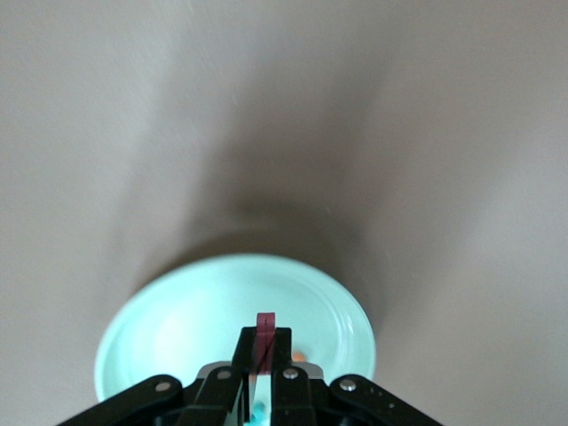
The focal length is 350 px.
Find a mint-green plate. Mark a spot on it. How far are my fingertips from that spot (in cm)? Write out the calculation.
Where the fingertips would meet: pixel (265, 346), depth ~ 16.4 cm
Mint-green plate: pixel (180, 326), depth ~ 24.5 cm
Ahead = object depth - fingertip depth = 24.5 - 16.4 = 8.1 cm
Right of the fingertips ~ -6.5 cm
Down from the fingertips ~ 1.6 cm
Straight-line distance = sqrt(ahead**2 + right**2 + down**2) = sqrt(8.1**2 + (-6.5)**2 + 1.6**2) = 10.5 cm
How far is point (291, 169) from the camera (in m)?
0.227
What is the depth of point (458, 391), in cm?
32.2
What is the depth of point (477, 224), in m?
0.264
